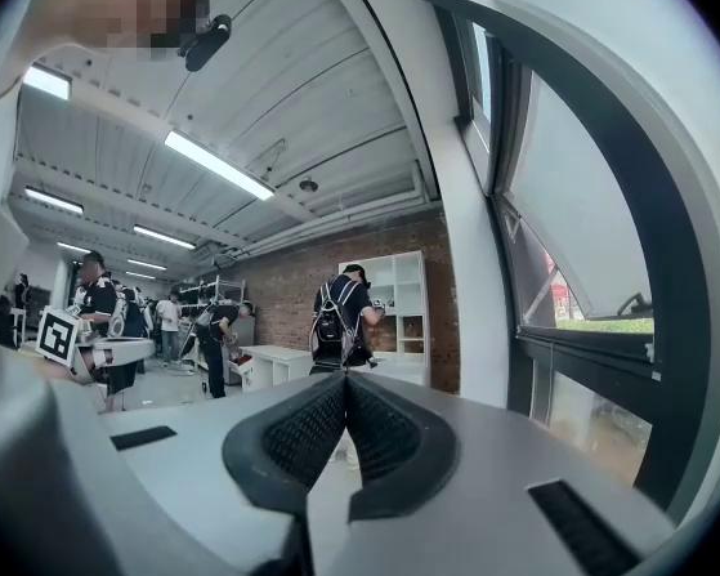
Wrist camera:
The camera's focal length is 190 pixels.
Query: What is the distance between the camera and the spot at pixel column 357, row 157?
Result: about 6.2 ft
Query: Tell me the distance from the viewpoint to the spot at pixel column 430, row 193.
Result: about 7.3 ft
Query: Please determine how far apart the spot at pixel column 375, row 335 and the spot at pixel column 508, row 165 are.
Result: about 6.8 ft
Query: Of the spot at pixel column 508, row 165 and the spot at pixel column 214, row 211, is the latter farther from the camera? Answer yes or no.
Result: yes
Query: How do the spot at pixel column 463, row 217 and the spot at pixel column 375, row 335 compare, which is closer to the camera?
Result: the spot at pixel column 463, row 217
